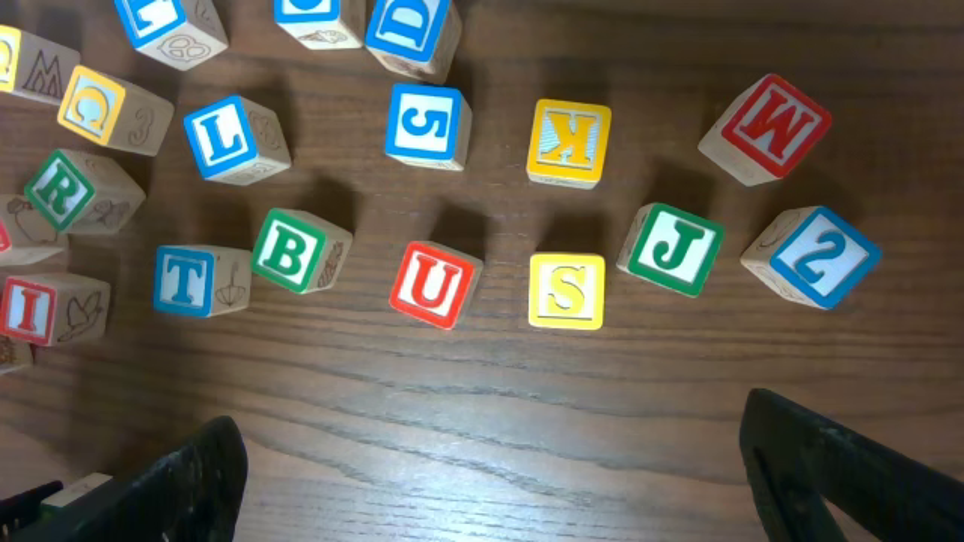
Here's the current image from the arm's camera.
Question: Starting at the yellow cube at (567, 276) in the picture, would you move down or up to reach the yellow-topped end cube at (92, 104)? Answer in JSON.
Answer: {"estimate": "up"}

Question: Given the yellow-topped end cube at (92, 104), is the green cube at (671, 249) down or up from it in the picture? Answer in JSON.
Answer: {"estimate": "down"}

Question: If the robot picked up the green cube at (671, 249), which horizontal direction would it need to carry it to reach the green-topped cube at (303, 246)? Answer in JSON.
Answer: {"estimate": "left"}

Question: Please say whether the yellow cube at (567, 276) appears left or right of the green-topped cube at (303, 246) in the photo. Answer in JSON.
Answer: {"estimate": "right"}

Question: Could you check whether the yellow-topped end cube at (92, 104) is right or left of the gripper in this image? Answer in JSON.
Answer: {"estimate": "left"}

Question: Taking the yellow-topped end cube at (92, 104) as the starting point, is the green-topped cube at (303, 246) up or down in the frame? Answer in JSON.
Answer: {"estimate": "down"}

